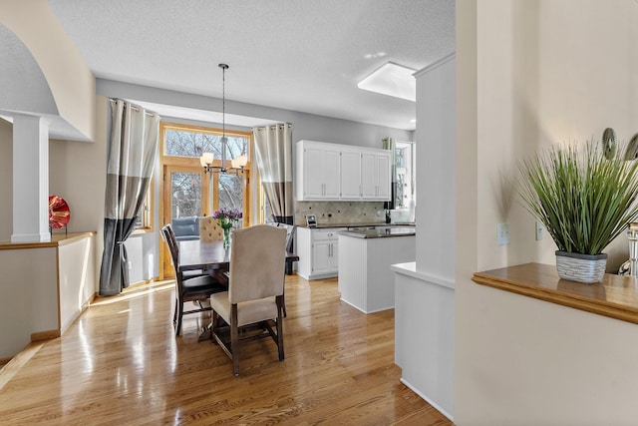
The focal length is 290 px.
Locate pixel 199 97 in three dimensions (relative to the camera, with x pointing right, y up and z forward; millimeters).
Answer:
(-1817, 1764, 4398)

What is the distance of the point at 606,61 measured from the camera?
183 centimetres

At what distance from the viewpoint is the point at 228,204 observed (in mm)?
5180

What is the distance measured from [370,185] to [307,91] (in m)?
2.24

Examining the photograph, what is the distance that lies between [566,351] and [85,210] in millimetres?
4853

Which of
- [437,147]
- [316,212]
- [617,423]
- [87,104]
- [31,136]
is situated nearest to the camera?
[617,423]

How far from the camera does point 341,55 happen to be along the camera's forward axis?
325cm

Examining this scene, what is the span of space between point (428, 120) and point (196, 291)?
96.4 inches

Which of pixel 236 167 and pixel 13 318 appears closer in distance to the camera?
pixel 13 318

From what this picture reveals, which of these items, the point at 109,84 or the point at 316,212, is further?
the point at 316,212

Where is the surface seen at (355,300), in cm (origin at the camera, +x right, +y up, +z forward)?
(44, -106, 347)

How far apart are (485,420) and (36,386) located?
9.16ft

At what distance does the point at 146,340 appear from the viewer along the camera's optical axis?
2646mm

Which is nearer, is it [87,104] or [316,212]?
[87,104]

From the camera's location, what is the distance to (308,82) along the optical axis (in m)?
3.98

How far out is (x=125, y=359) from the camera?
2.33 m

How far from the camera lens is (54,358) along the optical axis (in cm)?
236

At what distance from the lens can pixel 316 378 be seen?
2.08 m

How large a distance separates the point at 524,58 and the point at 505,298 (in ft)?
3.90

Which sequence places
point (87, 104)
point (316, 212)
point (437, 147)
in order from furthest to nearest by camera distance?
point (316, 212), point (87, 104), point (437, 147)

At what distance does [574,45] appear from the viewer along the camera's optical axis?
163 centimetres

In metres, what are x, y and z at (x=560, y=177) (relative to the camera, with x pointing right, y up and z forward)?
(0.97, 0.14, 1.15)

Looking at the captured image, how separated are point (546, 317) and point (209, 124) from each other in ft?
16.8
